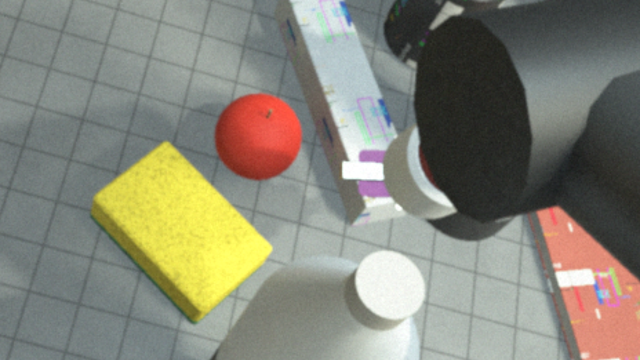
Q: Less than 40 centimeters from the camera: is that where the sponge at x=180, y=232 is? Format: JSON
A: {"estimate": false}
Q: Range to the surface at x=277, y=137 in cm? Format: JSON
A: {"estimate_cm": 74.0}
Q: What is the distance between the camera and the surface at x=448, y=345 in cm? Format: JSON
A: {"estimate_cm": 77.1}
Q: Q: distance between the sponge at x=180, y=232 and the surface at x=242, y=122 in cm? Format: JSON
A: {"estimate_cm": 9.4}
Q: Find the depth of the surface at x=242, y=122. In cm, please. Format: JSON
A: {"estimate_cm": 73.8}
